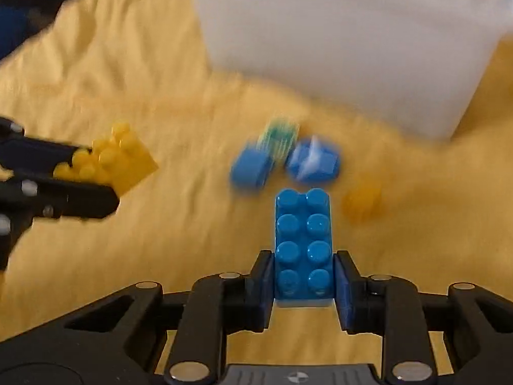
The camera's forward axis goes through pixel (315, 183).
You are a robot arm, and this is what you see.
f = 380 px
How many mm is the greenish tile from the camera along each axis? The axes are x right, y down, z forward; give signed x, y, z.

(-18, -28, 273)

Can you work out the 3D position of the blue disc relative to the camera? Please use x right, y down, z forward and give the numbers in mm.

(7, -9, 263)

